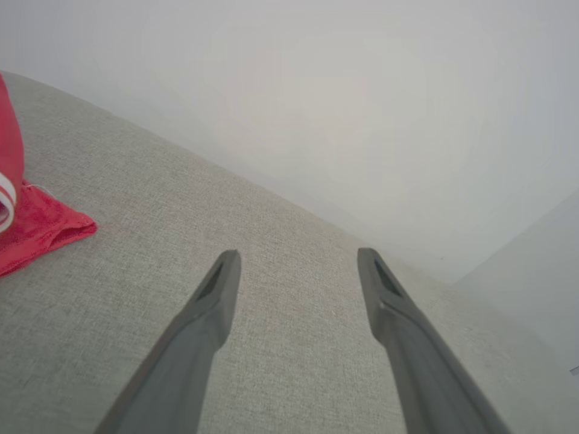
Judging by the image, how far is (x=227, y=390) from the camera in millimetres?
193

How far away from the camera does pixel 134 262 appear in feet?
0.750

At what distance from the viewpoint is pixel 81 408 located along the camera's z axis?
15.7 cm

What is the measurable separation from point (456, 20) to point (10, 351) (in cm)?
60.0

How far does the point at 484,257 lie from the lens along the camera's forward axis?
0.685 meters

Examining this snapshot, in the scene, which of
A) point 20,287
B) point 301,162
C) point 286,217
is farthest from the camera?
point 301,162

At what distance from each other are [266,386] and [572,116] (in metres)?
0.667

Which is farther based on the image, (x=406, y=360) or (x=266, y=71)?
(x=266, y=71)

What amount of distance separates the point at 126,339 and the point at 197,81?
0.419m

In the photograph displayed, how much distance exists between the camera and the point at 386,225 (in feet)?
2.076

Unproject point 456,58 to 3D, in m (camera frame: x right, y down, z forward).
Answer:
(0.264, -0.252, 0.442)

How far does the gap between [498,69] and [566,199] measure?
359 millimetres

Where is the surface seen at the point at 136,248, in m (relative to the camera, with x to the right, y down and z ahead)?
(-0.121, 0.025, 0.238)

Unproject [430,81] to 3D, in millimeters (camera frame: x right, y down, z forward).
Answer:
(230, -222, 463)

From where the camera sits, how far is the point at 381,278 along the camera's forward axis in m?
0.087

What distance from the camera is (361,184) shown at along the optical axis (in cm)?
57.6

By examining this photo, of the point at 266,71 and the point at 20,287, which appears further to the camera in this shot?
the point at 266,71

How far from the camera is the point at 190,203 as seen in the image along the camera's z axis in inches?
12.19

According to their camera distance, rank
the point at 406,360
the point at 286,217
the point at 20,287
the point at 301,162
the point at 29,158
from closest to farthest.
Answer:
the point at 406,360 → the point at 20,287 → the point at 29,158 → the point at 286,217 → the point at 301,162

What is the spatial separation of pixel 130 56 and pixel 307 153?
0.327 m

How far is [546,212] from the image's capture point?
2.002ft

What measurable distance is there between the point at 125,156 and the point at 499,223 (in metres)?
0.712
